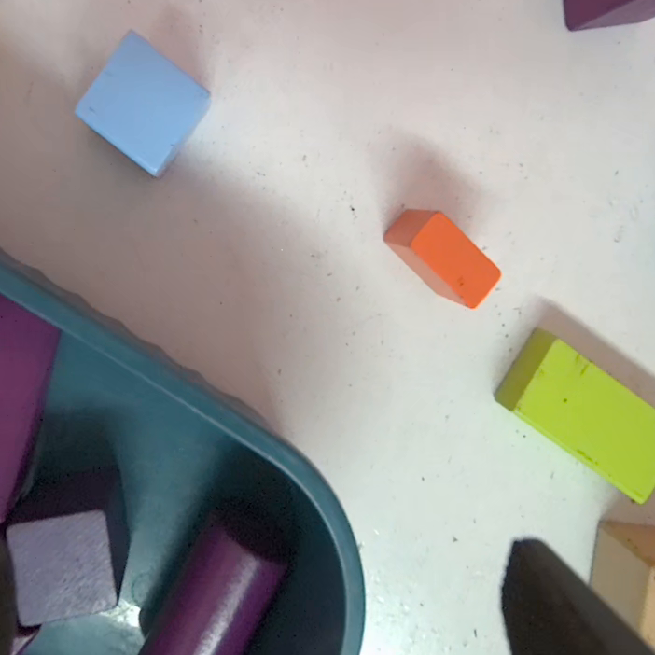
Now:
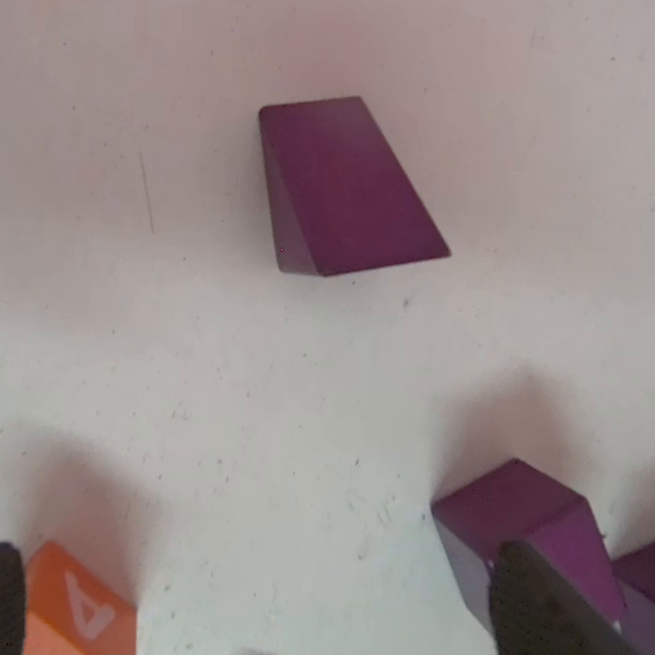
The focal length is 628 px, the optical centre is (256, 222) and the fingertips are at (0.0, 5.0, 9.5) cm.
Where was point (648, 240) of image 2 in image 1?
out of view
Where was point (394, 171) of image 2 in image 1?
out of view
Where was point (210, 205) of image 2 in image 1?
out of view
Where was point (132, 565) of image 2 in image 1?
[461, 230]
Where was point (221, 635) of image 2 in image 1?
[519, 284]
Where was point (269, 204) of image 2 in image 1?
out of view
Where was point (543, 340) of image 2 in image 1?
out of view
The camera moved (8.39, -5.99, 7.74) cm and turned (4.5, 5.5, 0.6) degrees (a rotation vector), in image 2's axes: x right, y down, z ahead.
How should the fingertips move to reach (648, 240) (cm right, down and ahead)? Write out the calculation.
In image 1: out of view, so can't triangulate
Estimated depth ≈ 18.9 cm
Right of the camera = (x - centre x) × depth / focal length = (648 - 256) × 18.9 / 628 = 11.8 cm
Down from the camera = (y - centre y) × depth / focal length = (240 - 222) × 18.9 / 628 = 0.5 cm
Offset = (right, down, depth) - fingertips = (11.8, 0.5, 18.9) - (0.0, 5.0, 9.5) = (11.8, -4.5, 9.4) cm
Is that point where the fingertips would close? no
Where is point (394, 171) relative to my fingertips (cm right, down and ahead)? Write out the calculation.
In image 1: out of view, so can't triangulate
Estimated depth ≈ 15.1 cm
Right of the camera = (x - centre x) × depth / focal length = (394 - 256) × 15.1 / 628 = 3.3 cm
Down from the camera = (y - centre y) × depth / focal length = (171 - 222) × 15.1 / 628 = -1.2 cm
Offset = (right, down, depth) - fingertips = (3.3, -1.2, 15.1) - (0.0, 5.0, 9.5) = (3.3, -6.2, 5.6) cm
Is that point where the fingertips would close? no
